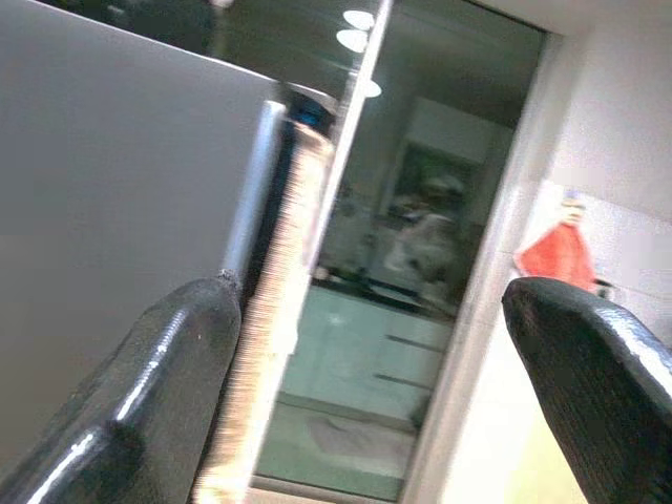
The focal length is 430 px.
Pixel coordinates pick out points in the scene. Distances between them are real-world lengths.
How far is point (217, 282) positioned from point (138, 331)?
2.2 cm

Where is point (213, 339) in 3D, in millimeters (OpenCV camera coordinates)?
(-25, 16, 82)

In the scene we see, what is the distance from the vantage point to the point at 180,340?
0.07 meters

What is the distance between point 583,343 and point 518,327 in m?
0.02

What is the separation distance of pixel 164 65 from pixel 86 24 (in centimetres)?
3.8

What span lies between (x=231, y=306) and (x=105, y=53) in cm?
18.4

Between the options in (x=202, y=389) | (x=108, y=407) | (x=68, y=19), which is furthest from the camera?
(x=68, y=19)

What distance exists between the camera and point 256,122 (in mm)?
225

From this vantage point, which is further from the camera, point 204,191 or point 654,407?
point 204,191

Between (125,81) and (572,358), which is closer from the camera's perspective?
(572,358)

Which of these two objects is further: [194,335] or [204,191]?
[204,191]

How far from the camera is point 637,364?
0.06m

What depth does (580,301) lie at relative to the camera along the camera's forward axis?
0.08 metres

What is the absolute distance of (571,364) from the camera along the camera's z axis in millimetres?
74

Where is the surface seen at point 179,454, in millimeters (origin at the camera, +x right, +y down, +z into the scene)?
(-28, 33, 72)

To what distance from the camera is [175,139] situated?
0.717 ft

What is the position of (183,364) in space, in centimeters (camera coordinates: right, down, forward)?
(-2.6, 1.7, 6.9)

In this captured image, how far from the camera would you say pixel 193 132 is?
22.0 cm

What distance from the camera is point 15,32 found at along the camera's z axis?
7.72 inches

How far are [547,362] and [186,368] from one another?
66 millimetres

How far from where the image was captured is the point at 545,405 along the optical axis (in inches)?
3.31

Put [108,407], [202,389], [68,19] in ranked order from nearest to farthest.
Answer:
1. [108,407]
2. [202,389]
3. [68,19]
